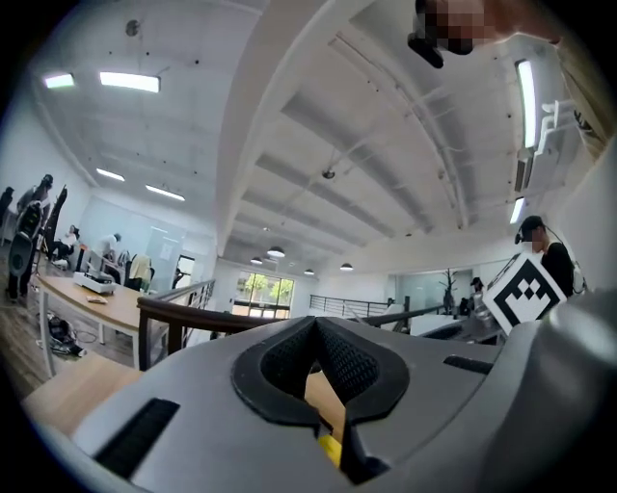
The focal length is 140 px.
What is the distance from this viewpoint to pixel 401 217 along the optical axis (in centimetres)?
419.3

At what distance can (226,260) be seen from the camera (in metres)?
5.663

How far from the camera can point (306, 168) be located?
3.040 meters

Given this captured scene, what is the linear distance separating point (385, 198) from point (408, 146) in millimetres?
1679

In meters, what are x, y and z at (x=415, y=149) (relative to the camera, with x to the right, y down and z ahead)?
(1.787, -1.674, 1.958)

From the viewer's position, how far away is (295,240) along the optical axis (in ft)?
19.550

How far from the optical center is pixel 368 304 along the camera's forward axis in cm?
551.1

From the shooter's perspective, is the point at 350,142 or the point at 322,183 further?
the point at 322,183

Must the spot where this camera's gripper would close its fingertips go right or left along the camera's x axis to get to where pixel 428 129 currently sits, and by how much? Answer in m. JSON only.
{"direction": "right", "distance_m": 1.608}

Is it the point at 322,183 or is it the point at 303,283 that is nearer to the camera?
the point at 322,183

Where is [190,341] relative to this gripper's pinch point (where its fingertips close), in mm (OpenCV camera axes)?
(-1573, 1181, 1240)

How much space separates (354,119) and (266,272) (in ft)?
20.372

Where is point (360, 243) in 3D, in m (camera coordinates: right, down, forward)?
(2.065, -0.109, 6.128)

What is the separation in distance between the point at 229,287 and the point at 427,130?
733.4 centimetres

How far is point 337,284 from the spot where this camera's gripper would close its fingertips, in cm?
675.6

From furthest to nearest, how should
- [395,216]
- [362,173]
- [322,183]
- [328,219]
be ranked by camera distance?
[328,219] → [395,216] → [322,183] → [362,173]

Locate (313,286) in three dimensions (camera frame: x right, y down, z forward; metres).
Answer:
(0.081, 2.056, 7.167)

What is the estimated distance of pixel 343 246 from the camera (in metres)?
6.472

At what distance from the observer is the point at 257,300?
236.99 inches

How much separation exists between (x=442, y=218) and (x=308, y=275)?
6.001 m

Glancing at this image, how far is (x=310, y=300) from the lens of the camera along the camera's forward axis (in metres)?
7.007

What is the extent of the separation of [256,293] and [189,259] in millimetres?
3094

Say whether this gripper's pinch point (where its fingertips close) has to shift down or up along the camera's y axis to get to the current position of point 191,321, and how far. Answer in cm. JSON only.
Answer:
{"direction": "down", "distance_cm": 23.9}

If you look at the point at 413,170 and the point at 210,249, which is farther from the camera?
the point at 210,249

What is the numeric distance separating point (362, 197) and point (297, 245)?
12.324 feet

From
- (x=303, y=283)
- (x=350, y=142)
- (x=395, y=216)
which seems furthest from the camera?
(x=303, y=283)

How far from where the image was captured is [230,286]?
555.3cm
